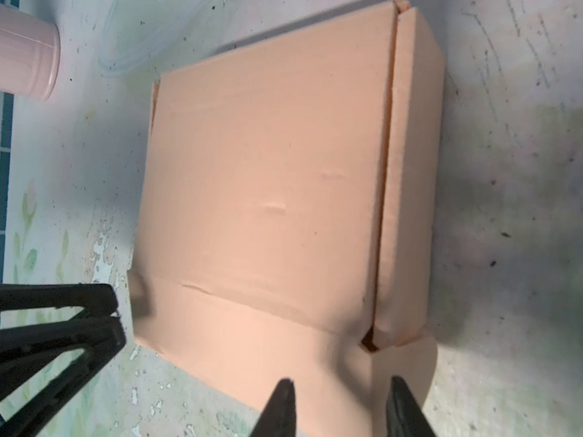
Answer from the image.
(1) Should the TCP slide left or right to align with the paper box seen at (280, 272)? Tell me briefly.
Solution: I'm going with left.
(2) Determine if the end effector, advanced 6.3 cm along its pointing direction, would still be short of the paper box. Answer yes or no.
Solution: no
